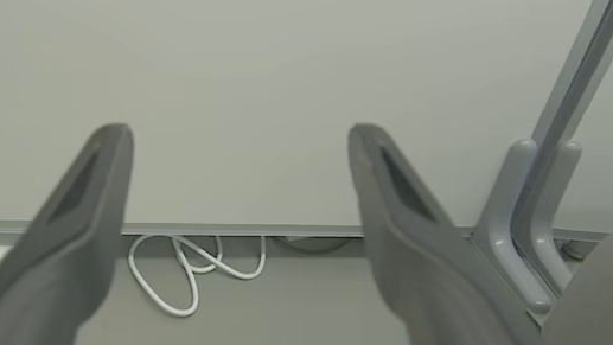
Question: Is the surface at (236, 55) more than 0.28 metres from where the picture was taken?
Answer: Yes

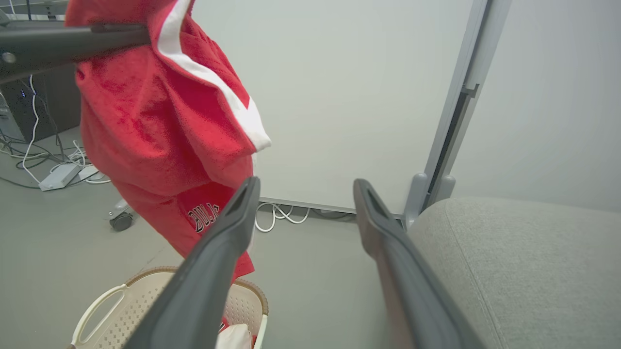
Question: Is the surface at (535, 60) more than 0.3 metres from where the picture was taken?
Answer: Yes

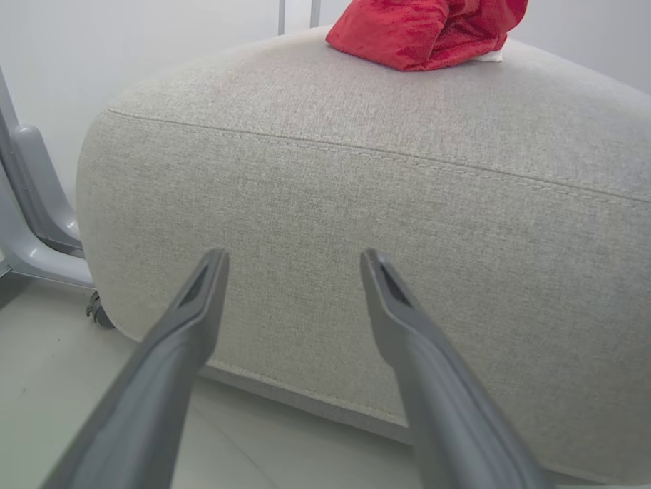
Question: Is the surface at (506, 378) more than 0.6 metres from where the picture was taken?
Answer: No

